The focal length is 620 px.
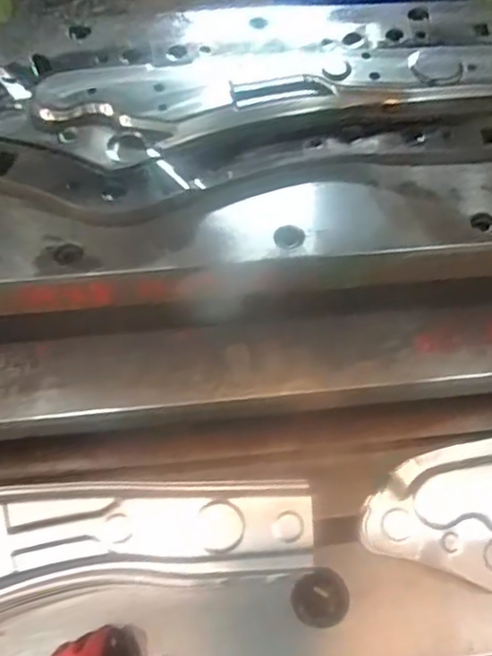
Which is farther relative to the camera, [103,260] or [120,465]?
[120,465]

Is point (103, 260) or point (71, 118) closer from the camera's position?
point (103, 260)

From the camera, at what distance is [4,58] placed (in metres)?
0.58

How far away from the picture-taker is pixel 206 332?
0.52 m

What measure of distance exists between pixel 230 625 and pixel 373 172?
397 millimetres

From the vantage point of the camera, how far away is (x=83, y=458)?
1.929 ft

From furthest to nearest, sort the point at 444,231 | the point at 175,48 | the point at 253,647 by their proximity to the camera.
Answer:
the point at 175,48
the point at 253,647
the point at 444,231

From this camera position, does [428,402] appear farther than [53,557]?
Yes

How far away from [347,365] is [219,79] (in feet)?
0.82

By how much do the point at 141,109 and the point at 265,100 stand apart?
3.80 inches

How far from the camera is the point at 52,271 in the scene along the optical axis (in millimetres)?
471

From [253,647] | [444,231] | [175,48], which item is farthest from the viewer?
[175,48]

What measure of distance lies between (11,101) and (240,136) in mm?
186

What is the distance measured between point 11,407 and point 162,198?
20.4 centimetres

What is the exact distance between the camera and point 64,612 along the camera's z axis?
1.769ft

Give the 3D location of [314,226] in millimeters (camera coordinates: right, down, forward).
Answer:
(52, -74, 474)

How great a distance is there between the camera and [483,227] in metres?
0.47

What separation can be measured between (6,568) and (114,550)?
8.8 centimetres

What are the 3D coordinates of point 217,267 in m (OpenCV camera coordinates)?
(-0.019, -0.043, 0.471)

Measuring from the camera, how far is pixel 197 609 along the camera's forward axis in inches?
20.71

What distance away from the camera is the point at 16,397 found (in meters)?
0.51

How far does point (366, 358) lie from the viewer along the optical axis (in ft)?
1.63

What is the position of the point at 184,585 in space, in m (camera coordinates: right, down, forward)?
(-0.053, 0.224, 0.525)
